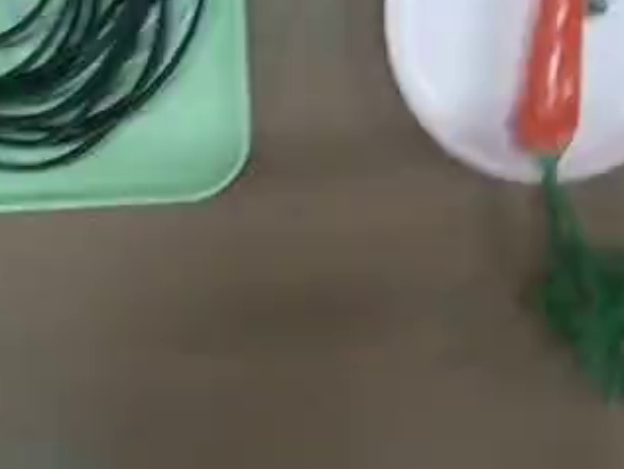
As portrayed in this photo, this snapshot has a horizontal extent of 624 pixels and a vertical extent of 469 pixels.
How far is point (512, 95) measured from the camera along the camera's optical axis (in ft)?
1.395

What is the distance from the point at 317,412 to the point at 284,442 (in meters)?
0.028

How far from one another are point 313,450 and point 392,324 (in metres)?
0.095

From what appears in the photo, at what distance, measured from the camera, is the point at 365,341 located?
45.8cm

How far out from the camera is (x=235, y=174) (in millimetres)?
418

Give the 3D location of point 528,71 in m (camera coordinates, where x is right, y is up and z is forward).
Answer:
(0.114, 0.086, 0.419)

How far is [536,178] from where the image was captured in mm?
435

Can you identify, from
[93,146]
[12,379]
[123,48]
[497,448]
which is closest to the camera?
[123,48]

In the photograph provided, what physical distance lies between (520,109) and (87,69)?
0.759 feet

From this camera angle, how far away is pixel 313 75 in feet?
1.367

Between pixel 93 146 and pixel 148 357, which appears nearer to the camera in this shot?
pixel 93 146

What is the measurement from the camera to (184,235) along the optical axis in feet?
1.410

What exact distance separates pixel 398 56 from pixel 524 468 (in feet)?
0.889

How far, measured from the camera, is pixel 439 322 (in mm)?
460

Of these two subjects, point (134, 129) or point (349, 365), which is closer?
point (134, 129)

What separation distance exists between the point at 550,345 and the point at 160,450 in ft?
0.808

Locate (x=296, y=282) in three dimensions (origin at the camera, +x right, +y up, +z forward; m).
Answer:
(-0.010, -0.028, 0.444)

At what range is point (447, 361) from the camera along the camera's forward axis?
1.531 ft

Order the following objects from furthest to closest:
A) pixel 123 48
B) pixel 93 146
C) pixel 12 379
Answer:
pixel 12 379
pixel 93 146
pixel 123 48

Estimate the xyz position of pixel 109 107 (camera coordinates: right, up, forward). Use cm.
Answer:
(-10.6, 6.6, 39.2)

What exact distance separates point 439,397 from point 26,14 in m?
0.323

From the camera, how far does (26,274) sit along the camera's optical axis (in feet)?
1.395
